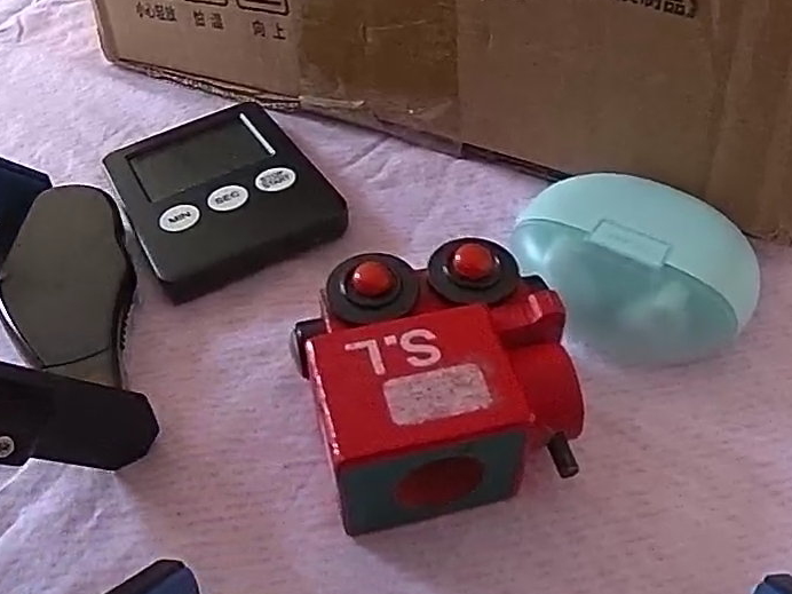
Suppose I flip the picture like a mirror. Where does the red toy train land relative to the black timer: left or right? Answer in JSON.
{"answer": "left"}

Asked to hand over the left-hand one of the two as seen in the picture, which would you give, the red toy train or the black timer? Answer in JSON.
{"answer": "the black timer"}

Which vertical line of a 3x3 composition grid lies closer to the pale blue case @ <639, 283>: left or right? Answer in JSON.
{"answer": "right"}

